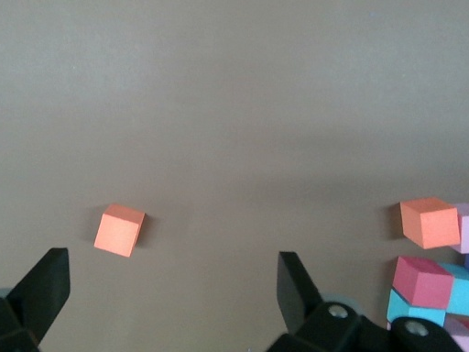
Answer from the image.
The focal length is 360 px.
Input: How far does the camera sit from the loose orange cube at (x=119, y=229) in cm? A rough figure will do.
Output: 58
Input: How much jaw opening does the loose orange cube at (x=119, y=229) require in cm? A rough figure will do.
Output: 7
